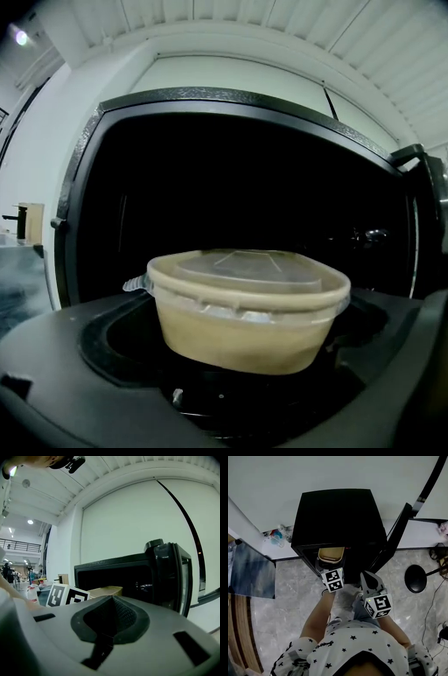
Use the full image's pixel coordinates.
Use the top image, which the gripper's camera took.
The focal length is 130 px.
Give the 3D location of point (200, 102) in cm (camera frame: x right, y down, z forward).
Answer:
(-1.9, -8.2, 7.1)

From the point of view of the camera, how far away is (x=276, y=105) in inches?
2.80

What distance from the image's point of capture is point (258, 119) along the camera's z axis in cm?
7.1

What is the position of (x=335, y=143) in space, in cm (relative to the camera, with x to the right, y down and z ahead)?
(8.3, -6.3, 7.0)

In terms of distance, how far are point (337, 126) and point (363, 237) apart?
143 millimetres

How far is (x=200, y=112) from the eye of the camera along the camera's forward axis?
0.071m

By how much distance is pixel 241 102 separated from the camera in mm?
71

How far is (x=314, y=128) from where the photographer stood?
0.071 metres

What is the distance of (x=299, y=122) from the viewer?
0.070 meters

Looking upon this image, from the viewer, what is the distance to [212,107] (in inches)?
2.81

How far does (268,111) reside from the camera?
0.233 feet

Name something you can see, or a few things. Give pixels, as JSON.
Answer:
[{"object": "tan lidded container", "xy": [249, 305]}]
